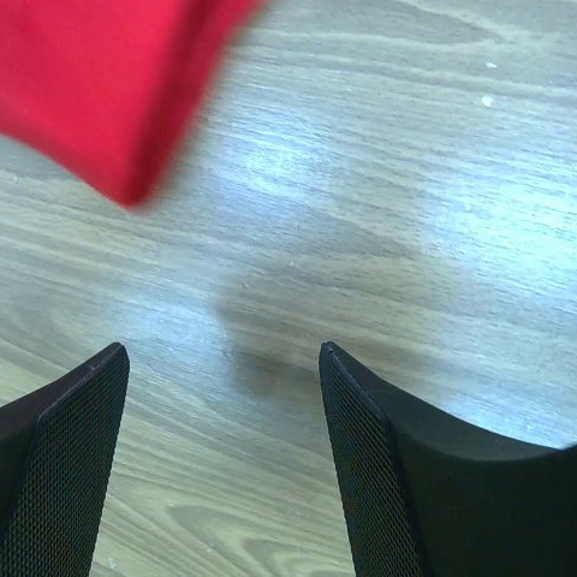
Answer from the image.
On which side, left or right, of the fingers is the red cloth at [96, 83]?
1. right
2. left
2.
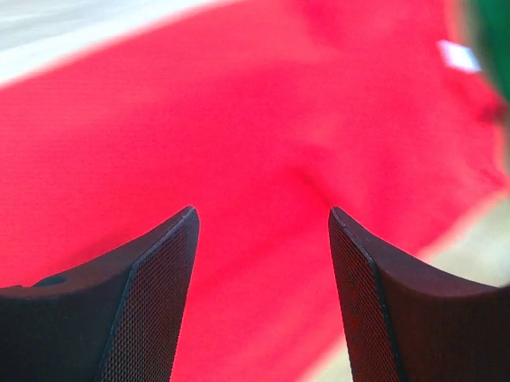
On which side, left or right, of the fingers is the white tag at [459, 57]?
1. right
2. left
1.
